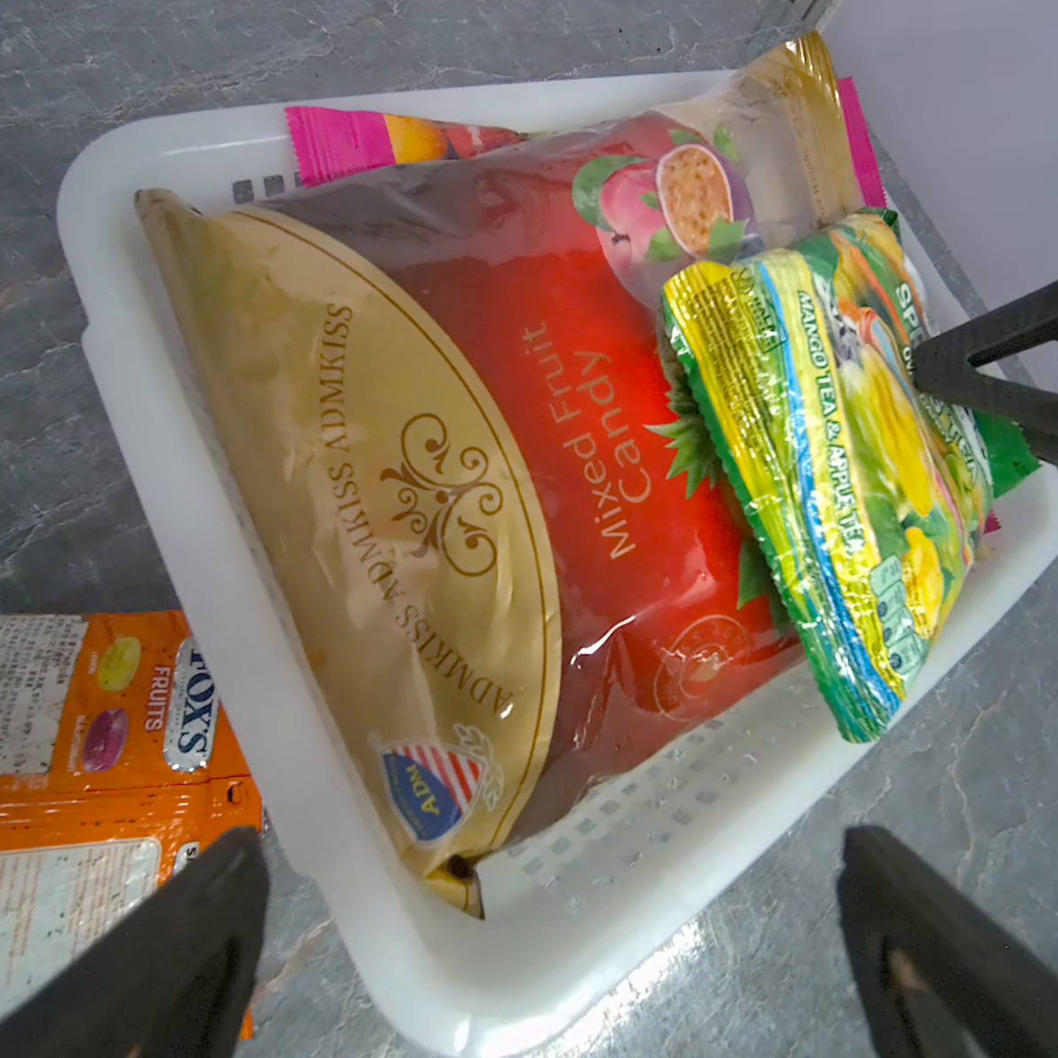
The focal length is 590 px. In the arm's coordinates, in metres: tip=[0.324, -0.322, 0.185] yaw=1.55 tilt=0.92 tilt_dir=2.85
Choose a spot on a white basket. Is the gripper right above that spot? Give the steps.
White basket: at (611, 879)
Where the gripper would land: (460, 833)
Offset right in the image ≈ 0.046 m
Offset up in the image ≈ -0.012 m
Image right, in the arm's axes = (cos(yaw), sin(yaw)) = (cos(1.55), sin(1.55)) = (0.021, 1.000)
Image up, in the arm's axes = (-sin(yaw), cos(yaw)) = (-1.000, 0.021)
Move = offset right × image right + offset up × image up = 0.046 × (0.021, 1.000) + (-0.012) × (-1.000, 0.021) = (0.013, 0.046) m
New position = tip + move = (0.324, -0.322) + (0.013, 0.046) = (0.337, -0.276) m
Distance to move = √(0.013² + 0.046²) = 0.048 m
Lined up (within 0.02 m)? 0.048 ≥ 0.02, so no
